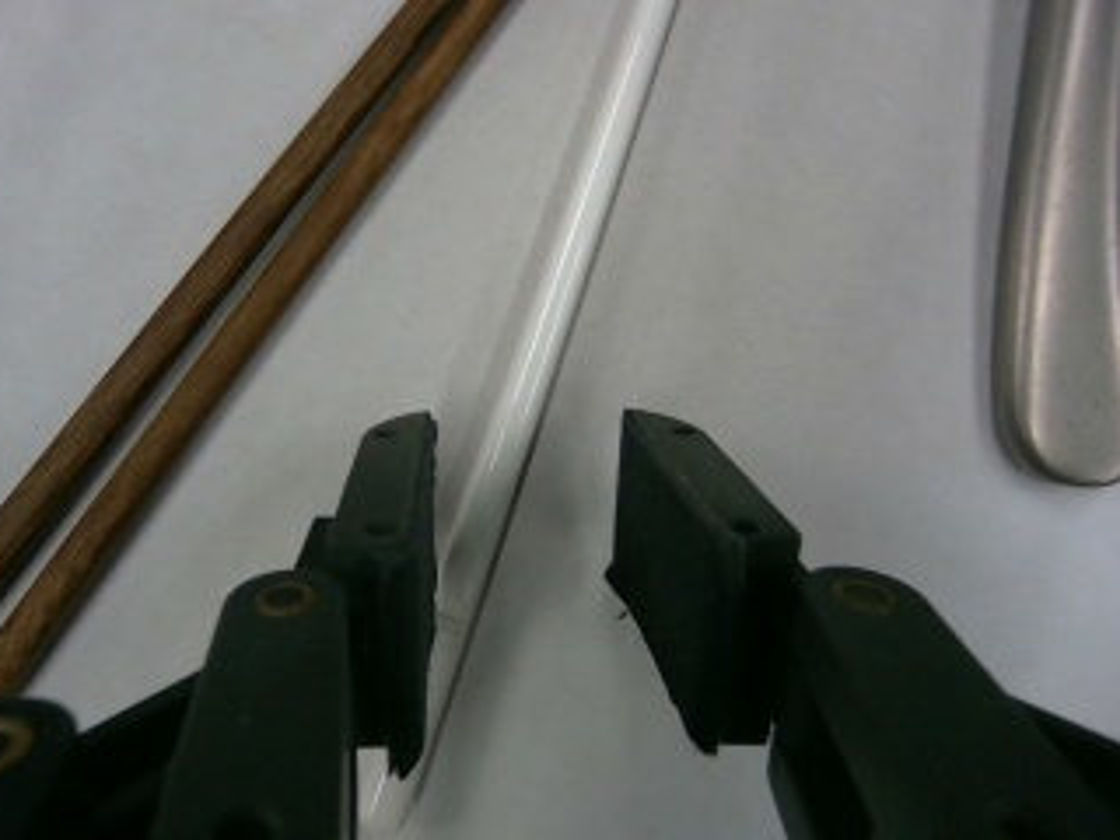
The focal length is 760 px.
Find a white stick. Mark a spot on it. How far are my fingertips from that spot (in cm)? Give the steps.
Where the fingertips would meet: pixel (529, 471), depth: about 11.4 cm
White stick: pixel (523, 365), depth: about 12.0 cm
Ahead = object depth - fingertip depth = 12.0 - 11.4 = 0.6 cm
Right of the fingertips: about 0.0 cm
Down from the fingertips: about -1.6 cm
Total distance = sqrt(ahead^2 + right^2 + down^2) = sqrt(0.6^2 + 0.0^2 + (-1.6)^2) = 1.7 cm
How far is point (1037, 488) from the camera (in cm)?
12.0
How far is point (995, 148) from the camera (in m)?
0.12
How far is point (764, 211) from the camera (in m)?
0.12
